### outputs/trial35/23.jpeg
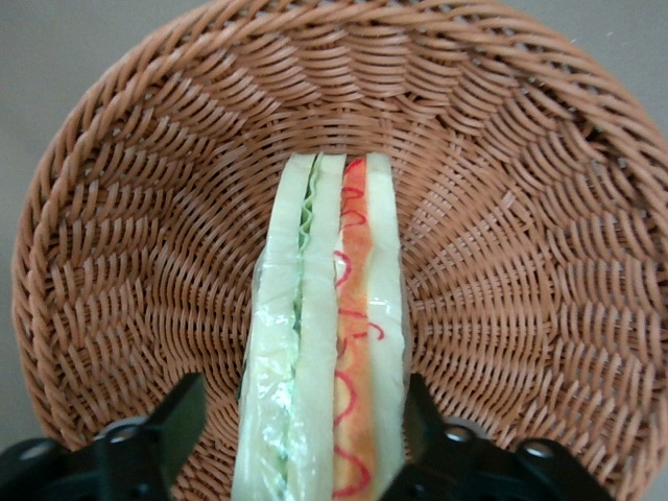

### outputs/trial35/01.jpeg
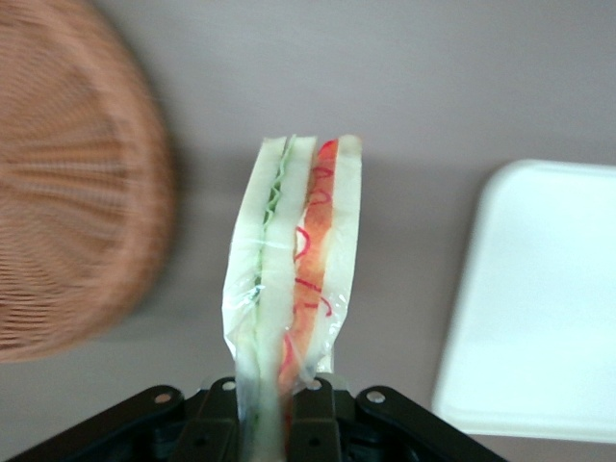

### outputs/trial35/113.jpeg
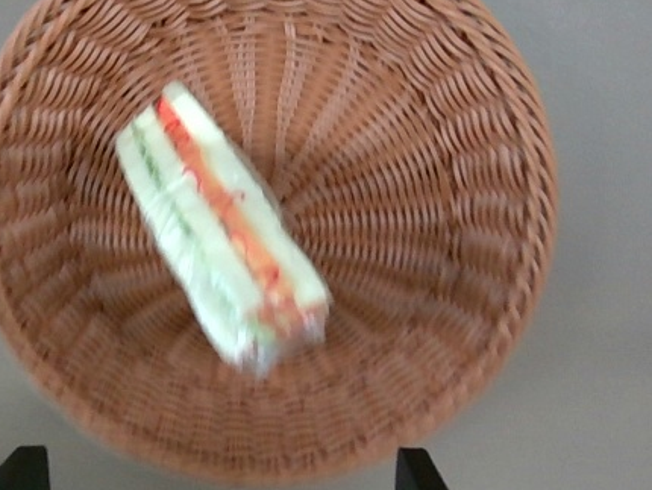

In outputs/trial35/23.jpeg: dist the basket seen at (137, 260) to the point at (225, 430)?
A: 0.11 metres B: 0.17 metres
A
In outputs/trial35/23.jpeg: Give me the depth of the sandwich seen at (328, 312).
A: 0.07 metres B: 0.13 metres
B
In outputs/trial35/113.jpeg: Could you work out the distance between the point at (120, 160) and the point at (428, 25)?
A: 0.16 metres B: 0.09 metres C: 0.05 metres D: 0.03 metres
A
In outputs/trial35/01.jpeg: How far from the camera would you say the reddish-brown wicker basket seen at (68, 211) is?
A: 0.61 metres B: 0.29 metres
B
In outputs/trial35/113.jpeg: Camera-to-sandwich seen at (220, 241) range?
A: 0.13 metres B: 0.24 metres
B
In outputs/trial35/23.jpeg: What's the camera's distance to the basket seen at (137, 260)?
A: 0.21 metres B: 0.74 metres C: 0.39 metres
A
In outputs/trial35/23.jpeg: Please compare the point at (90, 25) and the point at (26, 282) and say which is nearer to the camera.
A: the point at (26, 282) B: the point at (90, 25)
A
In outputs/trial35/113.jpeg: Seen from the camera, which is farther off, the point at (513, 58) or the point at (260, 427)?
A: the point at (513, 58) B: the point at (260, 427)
B
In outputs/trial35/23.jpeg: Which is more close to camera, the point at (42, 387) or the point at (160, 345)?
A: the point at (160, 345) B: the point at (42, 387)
B
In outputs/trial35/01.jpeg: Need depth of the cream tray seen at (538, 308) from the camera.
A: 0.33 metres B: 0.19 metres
A
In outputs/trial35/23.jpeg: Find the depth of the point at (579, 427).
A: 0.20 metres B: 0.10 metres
A
